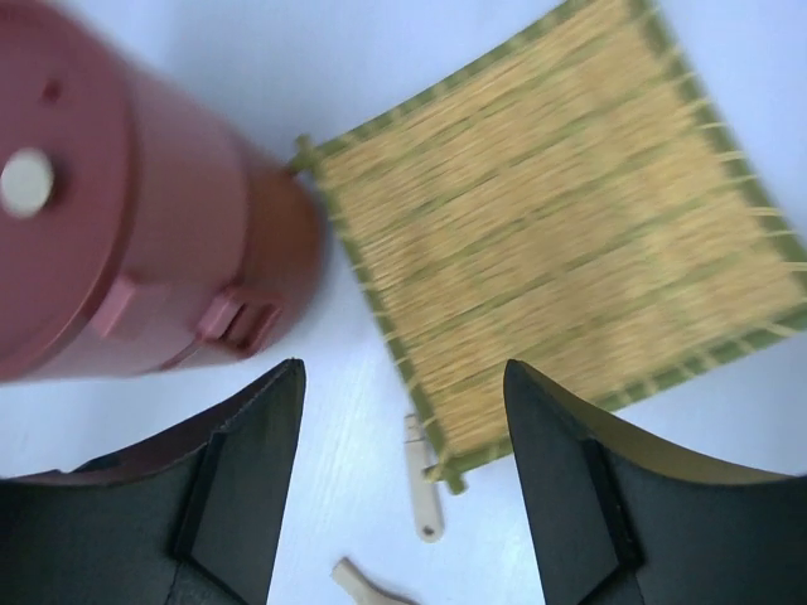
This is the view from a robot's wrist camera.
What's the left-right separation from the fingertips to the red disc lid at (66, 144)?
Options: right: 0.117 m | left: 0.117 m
left: 0.117 m
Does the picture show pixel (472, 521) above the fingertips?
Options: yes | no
no
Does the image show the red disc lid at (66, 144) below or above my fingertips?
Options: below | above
above
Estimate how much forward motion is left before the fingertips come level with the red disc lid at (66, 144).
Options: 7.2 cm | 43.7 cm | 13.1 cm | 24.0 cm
7.2 cm
